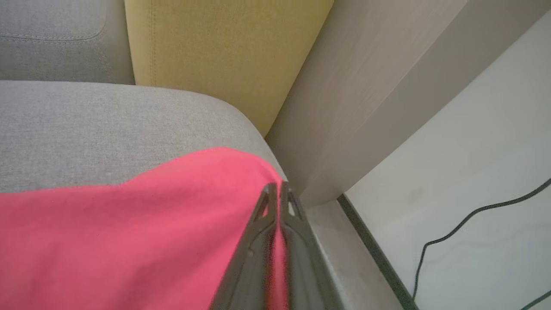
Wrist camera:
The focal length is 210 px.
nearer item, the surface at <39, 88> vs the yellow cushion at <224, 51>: The surface at <39, 88>
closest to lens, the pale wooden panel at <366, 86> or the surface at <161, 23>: The surface at <161, 23>
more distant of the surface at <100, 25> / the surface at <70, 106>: The surface at <100, 25>
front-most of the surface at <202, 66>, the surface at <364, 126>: The surface at <202, 66>
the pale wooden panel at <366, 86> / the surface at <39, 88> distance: 44.2cm
